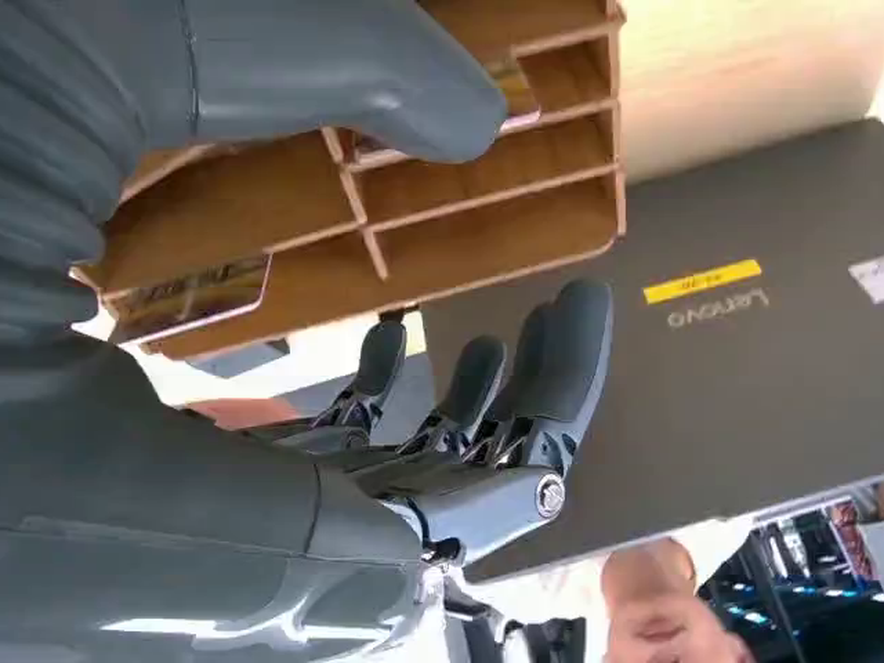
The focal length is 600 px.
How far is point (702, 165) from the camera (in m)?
0.434
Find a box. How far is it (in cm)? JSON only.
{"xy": [500, 228], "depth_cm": 24.5}
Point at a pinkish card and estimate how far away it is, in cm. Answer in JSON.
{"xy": [188, 296], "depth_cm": 20.5}
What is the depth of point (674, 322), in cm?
35.6
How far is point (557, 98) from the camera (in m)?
0.207
